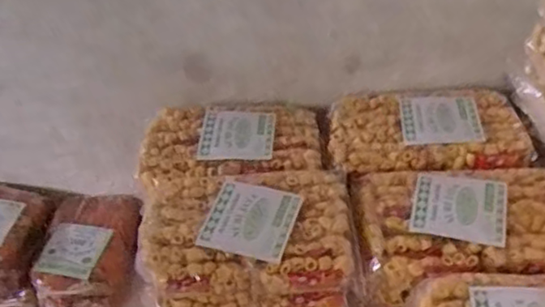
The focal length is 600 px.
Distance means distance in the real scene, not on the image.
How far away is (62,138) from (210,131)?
0.931 ft

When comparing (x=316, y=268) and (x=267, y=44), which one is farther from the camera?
(x=267, y=44)

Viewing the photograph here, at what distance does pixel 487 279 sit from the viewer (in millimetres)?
608

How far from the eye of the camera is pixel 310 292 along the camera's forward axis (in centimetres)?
67.3

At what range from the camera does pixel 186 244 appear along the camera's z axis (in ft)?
2.244

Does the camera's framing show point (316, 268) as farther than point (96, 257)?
No

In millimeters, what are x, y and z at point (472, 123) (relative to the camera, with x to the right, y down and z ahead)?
(265, -39, 802)

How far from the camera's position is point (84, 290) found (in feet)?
2.925

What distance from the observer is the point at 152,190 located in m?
0.791

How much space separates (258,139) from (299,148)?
59 mm

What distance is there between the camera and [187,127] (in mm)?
856

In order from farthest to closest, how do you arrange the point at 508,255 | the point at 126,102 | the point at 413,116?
1. the point at 126,102
2. the point at 413,116
3. the point at 508,255

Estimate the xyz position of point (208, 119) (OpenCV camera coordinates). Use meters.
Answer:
(-0.093, -0.049, 0.860)

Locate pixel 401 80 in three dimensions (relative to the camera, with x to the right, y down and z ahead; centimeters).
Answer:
(18.8, -10.6, 88.4)

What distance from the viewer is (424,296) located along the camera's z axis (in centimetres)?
60.4

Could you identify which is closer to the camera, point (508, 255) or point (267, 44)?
point (508, 255)

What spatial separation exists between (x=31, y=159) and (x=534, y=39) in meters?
0.783

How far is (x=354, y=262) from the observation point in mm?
658

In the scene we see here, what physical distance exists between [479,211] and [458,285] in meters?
0.107

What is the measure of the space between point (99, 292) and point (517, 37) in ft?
2.327

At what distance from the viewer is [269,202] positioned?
70.7 centimetres

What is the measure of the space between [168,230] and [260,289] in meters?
0.131

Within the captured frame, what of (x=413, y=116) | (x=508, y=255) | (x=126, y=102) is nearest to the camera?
(x=508, y=255)
